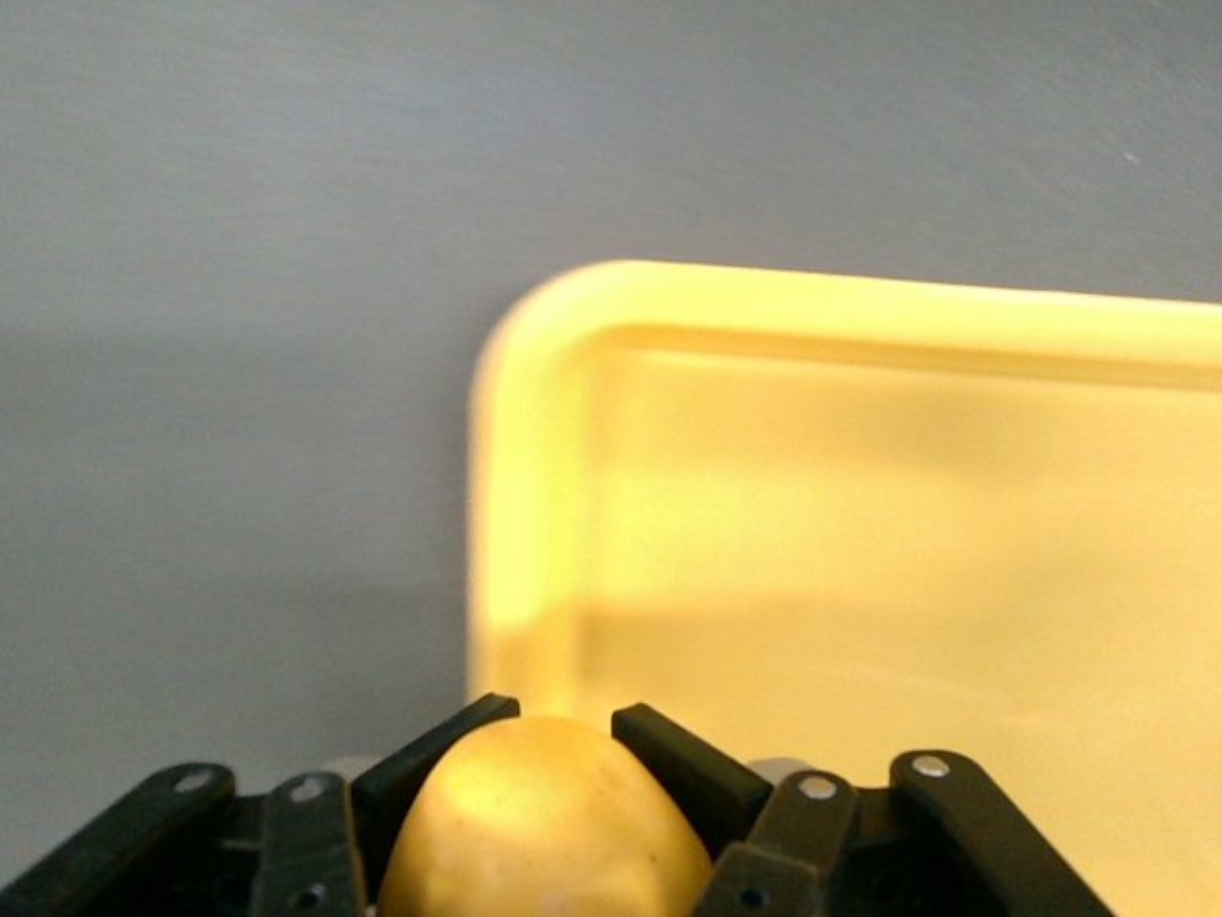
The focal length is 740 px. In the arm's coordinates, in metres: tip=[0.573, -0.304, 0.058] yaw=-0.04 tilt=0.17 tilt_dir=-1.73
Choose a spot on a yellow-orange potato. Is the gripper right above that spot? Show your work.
Yellow-orange potato: pixel (537, 831)
Going straight down, the gripper lands at: (585, 631)
Error right in the picture ≈ 0.001 m
Error up in the picture ≈ 0.029 m, ignoring height (the point only appears below the landing spot because of the viewpoint)
Picture right, in the arm's axes = (cos(yaw), sin(yaw)) = (cos(-0.04), sin(-0.04)) = (0.999, -0.040)
Picture up, in the arm's axes = (-sin(yaw), cos(yaw)) = (0.040, 0.999)
Move = error right × picture right + error up × picture up = 0.001 × (0.999, -0.040) + 0.029 × (0.040, 0.999) = (0.002, 0.029) m
Target = tip + move = (0.573, -0.304) + (0.002, 0.029) = (0.575, -0.275) m
Distance to move = √(0.002² + 0.029²) = 0.029 m
Lined up (within 0.02 m)? 0.029 ≥ 0.02, so no
